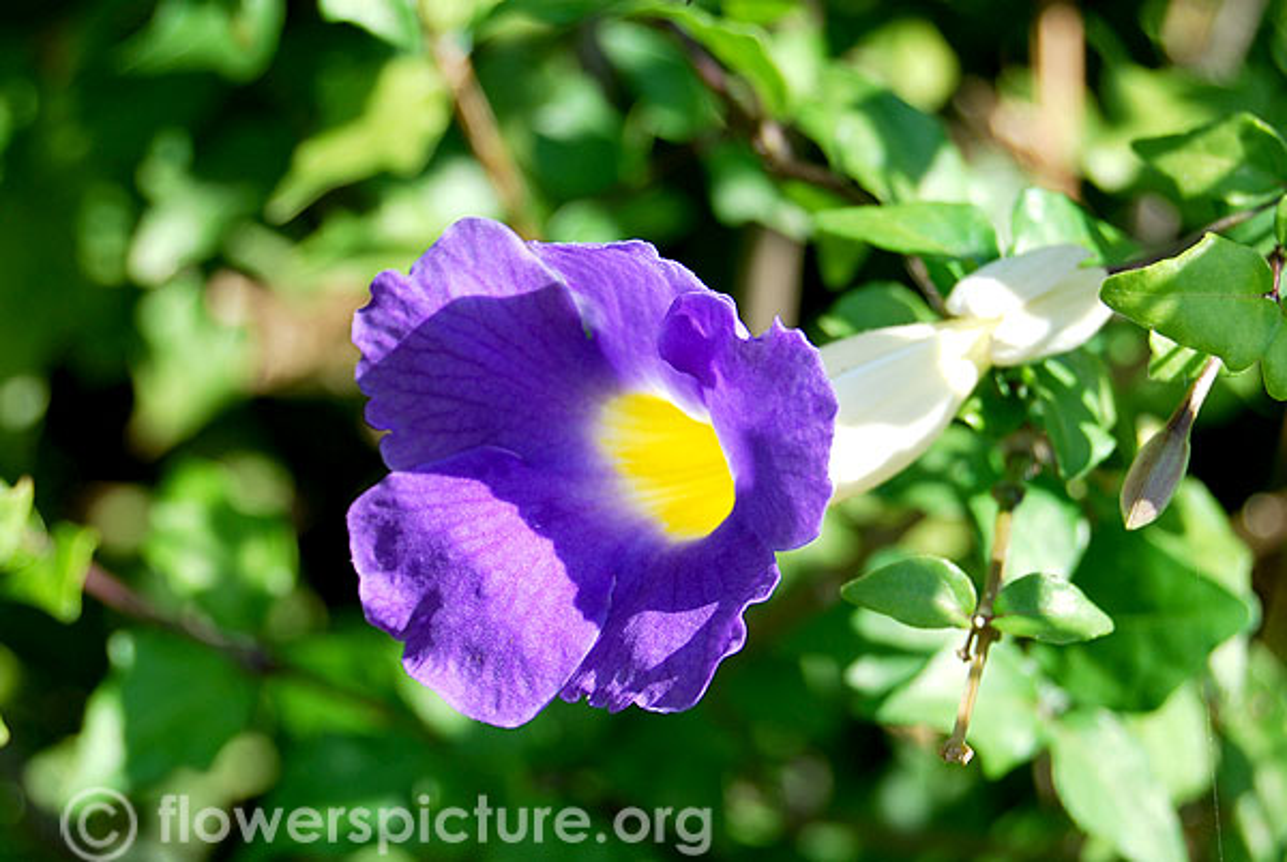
**distance from camera to the thunbergia erecta flower seen at [575, 472]? Use a full sentence.**
The thunbergia erecta flower seen at [575, 472] is at a depth of 8.4 inches.

**distance camera the ruffled purple petal seen at [483, 580]
Use a full sentence.**
In camera coordinates, the ruffled purple petal seen at [483, 580] has a depth of 8.0 inches.

**Distance of the white flower tube seen at [953, 359] from the lens? Use a full sentence.**
The depth at the white flower tube seen at [953, 359] is 8.1 inches.

**What is the depth value of the twig seen at [989, 595]? Use a full sentence.**
The estimated depth of the twig seen at [989, 595] from the camera is 8.1 inches.

**What distance separates the thunbergia erecta flower seen at [575, 472] from the sunlit leaf seen at [372, 138]? Use a full sentence.**
The straight-line distance between the thunbergia erecta flower seen at [575, 472] and the sunlit leaf seen at [372, 138] is 3.4 inches.

**How far apart, point to point, are the green leaf seen at [1157, 603] and the white flower tube seen at [953, 359]? Use a full sentence.**
distance from the green leaf seen at [1157, 603] to the white flower tube seen at [953, 359] is roughly 1.7 inches

**depth from camera for the green leaf seen at [1157, 603]
Use a full sentence.**
From where the picture was taken, the green leaf seen at [1157, 603] is about 9.0 inches away.

**Please compare point [507, 309] and point [43, 3] and say which is nearer to the camera. Use a full sentence.**
In this photo, of point [507, 309] and point [43, 3], the one closer to the camera is point [507, 309].

